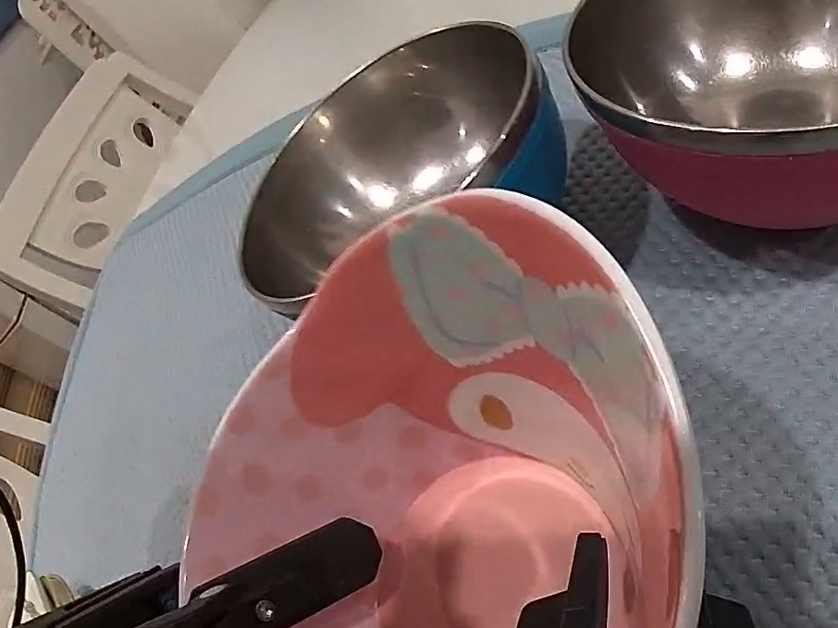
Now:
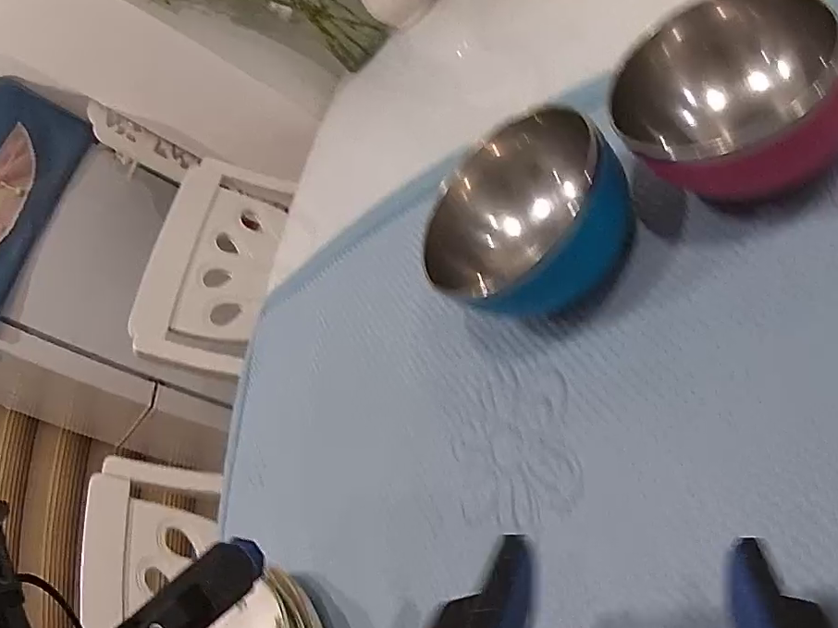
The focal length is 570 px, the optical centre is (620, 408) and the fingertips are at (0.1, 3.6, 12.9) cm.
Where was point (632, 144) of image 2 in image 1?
[589, 96]
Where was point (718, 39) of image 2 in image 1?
out of view
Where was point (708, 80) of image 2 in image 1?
[732, 34]
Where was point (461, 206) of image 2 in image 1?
[314, 157]
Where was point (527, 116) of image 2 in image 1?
[439, 34]
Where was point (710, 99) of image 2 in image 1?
[727, 62]
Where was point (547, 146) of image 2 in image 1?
[457, 86]
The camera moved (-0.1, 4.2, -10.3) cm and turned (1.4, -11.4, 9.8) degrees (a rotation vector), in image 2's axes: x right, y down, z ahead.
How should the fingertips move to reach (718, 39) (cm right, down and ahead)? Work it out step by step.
Match in image 1: out of view, so can't triangulate
Depth: about 25.3 cm
Right of the camera: about 5.2 cm
Down from the camera: about -19.5 cm
From the fingertips = (right, down, depth) - fingertips = (5.2, -19.5, 25.3) - (0.1, 3.6, 12.9) = (5.1, -23.1, 12.4) cm
Between the fingers? no
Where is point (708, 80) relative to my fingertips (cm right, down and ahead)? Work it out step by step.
Match in image 1: (732, 34)
Lens distortion: too large to triangulate
Depth: about 26.4 cm
Right of the camera: about 4.7 cm
Down from the camera: about -17.4 cm
From the fingertips = (right, down, depth) - fingertips = (4.7, -17.4, 26.4) - (0.1, 3.6, 12.9) = (4.6, -21.0, 13.5) cm
Between the fingers? no
